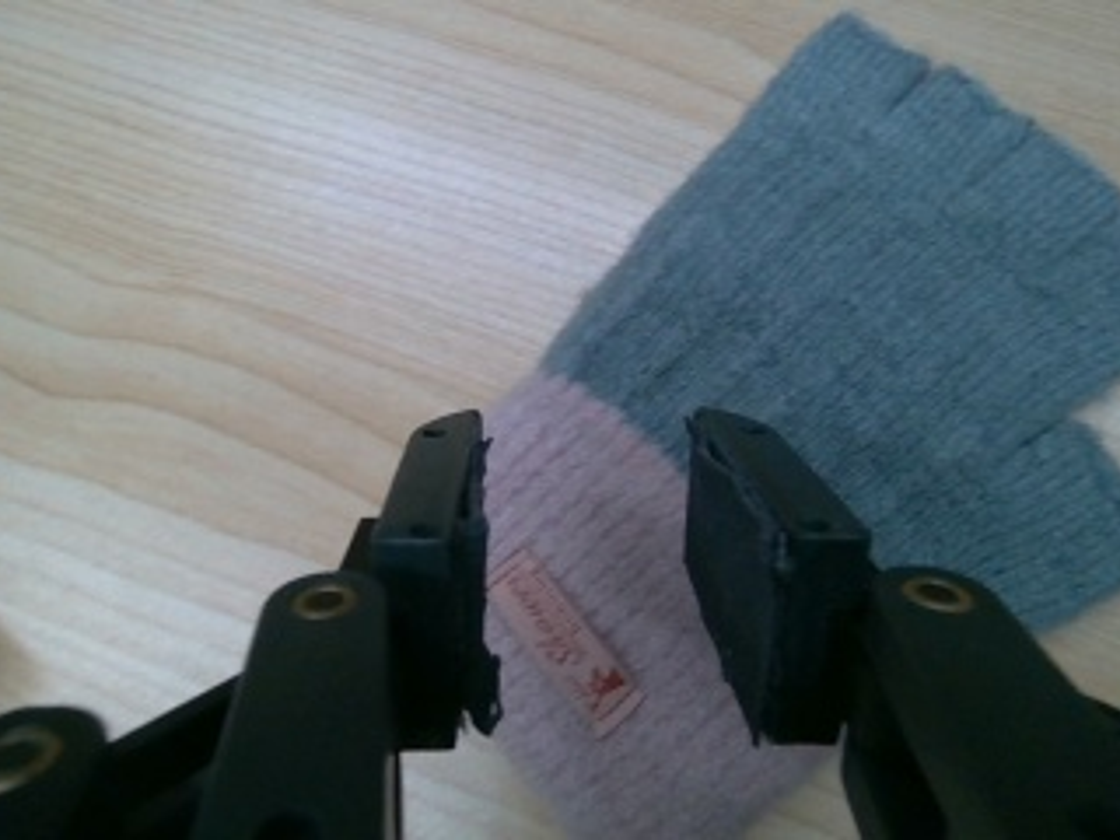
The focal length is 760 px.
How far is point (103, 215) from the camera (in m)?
0.174
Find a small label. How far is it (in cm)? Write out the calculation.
Pixel: (568, 652)
Opposite edges: (501, 566), (622, 719)
Size in pixels = sqrt((622 - 501)^2 + (719 - 566)^2) = 195 px
Actual size: about 3.1 cm
Distance = focal length * actual size / size in pixels = 760 * 3.1 / 195 = 12.1 cm
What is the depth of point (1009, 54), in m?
0.155
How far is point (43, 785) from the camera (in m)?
0.050
